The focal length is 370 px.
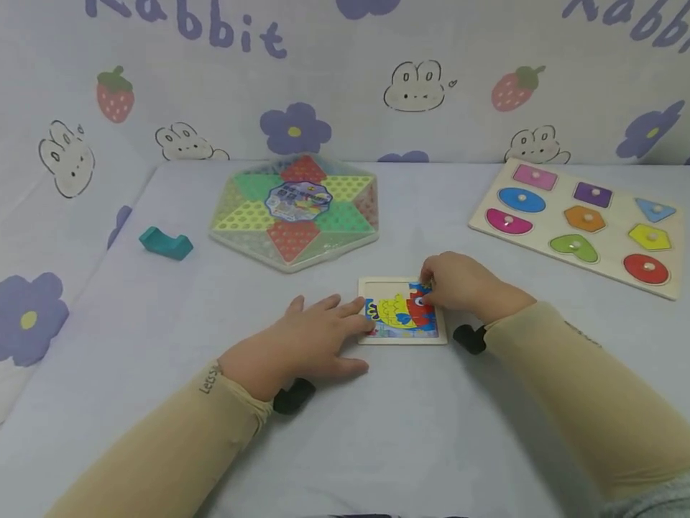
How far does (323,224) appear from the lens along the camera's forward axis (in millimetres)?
576

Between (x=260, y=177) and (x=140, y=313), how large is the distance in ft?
1.010

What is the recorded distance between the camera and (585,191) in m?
0.620

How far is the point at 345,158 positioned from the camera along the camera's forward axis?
68.2 centimetres

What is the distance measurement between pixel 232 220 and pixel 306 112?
23.6 cm

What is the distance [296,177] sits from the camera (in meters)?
0.652

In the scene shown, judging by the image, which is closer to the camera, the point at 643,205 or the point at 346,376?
the point at 346,376

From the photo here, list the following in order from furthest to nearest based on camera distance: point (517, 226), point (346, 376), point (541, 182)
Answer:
point (541, 182), point (517, 226), point (346, 376)

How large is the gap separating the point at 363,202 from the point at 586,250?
349mm

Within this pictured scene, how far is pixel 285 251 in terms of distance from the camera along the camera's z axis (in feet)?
1.781

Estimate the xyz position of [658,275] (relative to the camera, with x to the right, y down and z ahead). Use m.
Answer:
(0.439, 0.026, 0.499)

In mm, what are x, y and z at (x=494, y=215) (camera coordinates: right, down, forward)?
(240, -77, 587)

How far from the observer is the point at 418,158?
27.27 inches

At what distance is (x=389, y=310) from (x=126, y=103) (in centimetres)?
53.6

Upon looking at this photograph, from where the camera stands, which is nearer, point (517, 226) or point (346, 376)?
point (346, 376)

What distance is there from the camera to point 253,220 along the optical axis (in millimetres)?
587

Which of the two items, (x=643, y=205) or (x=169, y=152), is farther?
(x=169, y=152)

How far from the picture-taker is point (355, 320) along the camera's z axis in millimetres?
433

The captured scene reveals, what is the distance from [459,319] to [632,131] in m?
0.524

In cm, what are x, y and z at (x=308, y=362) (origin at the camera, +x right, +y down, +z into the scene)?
(-3.6, 11.5, 37.7)

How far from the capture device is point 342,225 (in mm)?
576

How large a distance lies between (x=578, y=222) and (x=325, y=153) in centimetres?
44.8

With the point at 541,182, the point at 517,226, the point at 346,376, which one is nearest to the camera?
the point at 346,376
